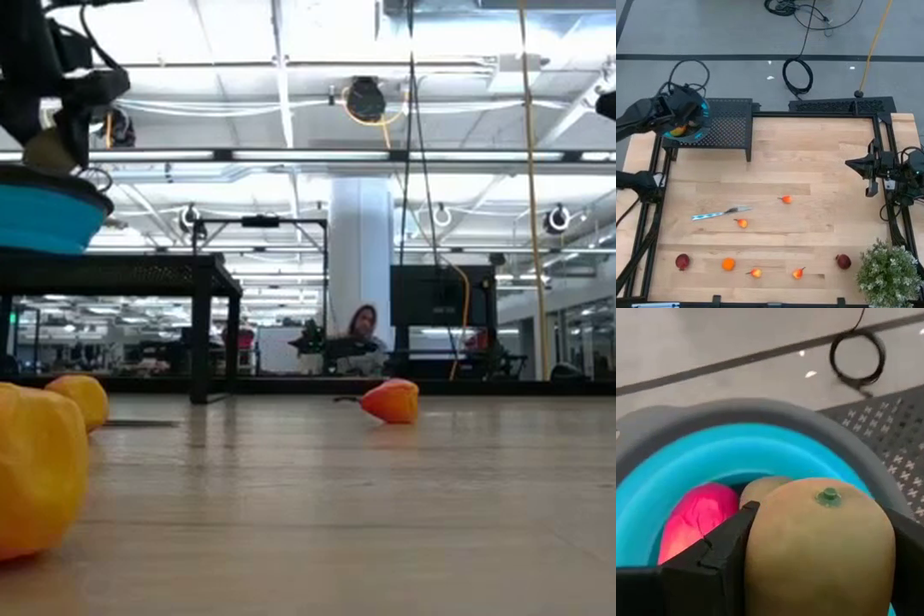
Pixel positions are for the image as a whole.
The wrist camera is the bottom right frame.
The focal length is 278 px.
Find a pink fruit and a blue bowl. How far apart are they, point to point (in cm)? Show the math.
Pink fruit: at (702, 520), depth ≈ 17.8 cm
Blue bowl: at (641, 493), depth ≈ 18.9 cm
Gap across the image ≈ 4.9 cm
Depth gap = 18.9 − 17.8 = 1.1 cm
Total distance = √(gap across the image² + depth gap²) = √(4.9² + 1.1²) = 5.0 cm
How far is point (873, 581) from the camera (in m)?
0.072
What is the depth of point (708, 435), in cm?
19.2
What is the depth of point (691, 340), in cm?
169.5
